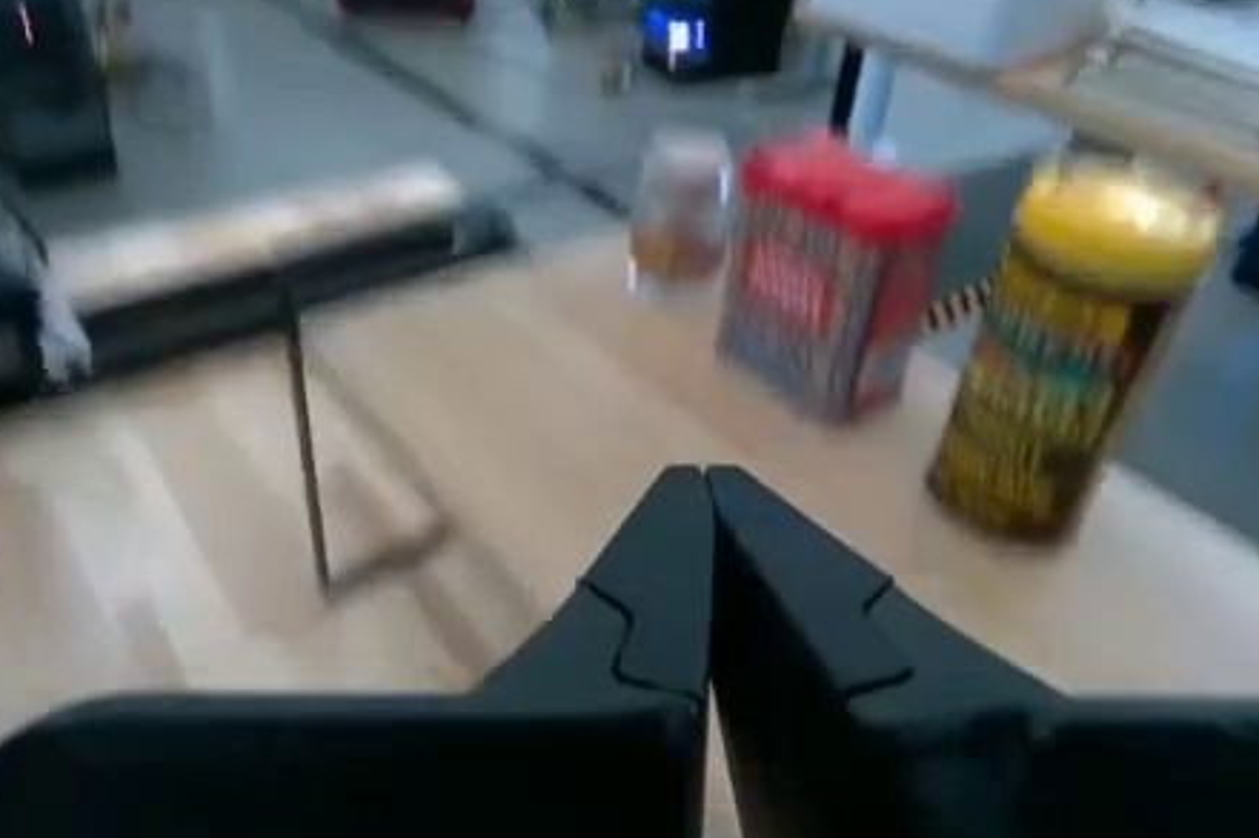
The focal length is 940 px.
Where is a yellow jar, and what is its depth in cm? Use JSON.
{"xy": [1108, 258], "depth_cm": 23.0}
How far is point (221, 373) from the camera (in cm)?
55.7
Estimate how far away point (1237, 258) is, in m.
2.208
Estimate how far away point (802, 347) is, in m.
0.317
